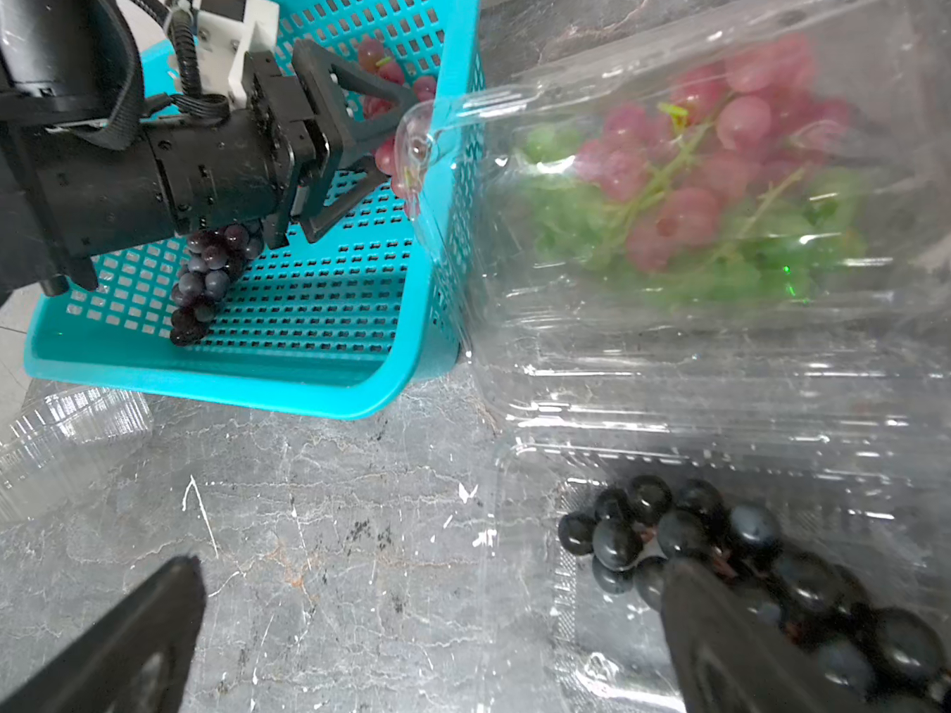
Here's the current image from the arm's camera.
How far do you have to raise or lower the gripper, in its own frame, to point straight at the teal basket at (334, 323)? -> 6.8 cm down
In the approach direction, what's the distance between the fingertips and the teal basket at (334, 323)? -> approx. 23.1 cm
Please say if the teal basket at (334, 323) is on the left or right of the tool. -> left
